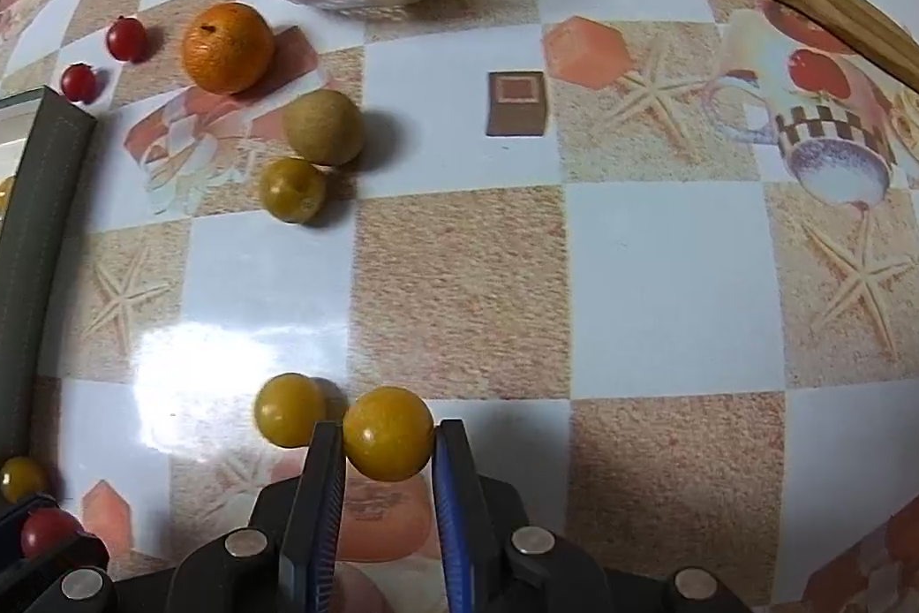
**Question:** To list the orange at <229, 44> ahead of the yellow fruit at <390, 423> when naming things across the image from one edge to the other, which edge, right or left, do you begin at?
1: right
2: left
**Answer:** 2: left

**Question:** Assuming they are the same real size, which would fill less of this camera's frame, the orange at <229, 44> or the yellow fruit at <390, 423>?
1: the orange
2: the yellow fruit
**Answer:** 1: the orange

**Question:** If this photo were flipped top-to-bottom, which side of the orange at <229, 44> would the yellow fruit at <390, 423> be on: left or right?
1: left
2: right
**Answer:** 2: right

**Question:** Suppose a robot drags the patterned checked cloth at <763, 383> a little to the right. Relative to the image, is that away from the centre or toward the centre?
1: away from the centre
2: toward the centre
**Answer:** 1: away from the centre

